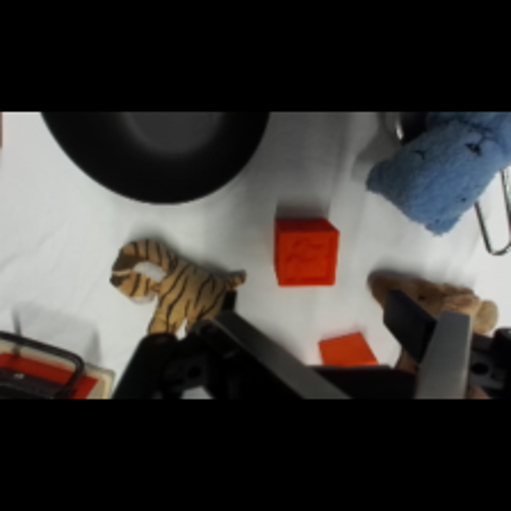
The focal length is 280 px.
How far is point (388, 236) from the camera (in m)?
0.312
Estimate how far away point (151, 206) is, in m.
0.294
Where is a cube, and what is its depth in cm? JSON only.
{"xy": [306, 252], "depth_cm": 26.5}
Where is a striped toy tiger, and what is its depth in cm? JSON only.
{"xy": [142, 272], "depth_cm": 26.2}
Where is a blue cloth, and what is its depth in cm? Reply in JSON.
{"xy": [441, 174], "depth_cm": 20.0}
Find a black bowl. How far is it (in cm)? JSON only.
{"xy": [147, 156], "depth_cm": 26.8}
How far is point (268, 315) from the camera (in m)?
0.344
